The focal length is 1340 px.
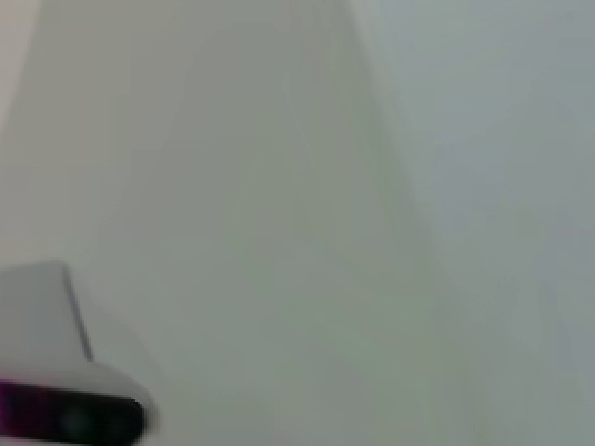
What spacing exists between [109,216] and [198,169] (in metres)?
0.309

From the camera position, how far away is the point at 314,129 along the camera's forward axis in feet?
3.864

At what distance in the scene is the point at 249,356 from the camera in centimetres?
140.3

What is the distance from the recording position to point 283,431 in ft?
4.475

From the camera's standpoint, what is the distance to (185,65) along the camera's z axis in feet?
4.614

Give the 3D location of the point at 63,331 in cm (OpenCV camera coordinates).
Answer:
(-32.8, 15.5, 193.0)

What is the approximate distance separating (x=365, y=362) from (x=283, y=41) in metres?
0.289

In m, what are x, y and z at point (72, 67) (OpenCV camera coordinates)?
(-0.275, -0.189, 1.726)

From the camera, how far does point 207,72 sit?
135.7 centimetres

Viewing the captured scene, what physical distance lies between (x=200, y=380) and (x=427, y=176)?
27.53 inches

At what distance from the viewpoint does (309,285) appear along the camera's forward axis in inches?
49.14

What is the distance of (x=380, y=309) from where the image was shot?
1.133 m

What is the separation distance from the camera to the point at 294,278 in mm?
1276

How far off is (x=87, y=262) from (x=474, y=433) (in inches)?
35.59

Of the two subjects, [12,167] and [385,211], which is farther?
[12,167]

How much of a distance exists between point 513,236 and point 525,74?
9.9 centimetres

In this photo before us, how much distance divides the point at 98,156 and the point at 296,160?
539 mm

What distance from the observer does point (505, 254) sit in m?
0.825

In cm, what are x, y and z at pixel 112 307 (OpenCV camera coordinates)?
(-24.0, 11.1, 177.8)
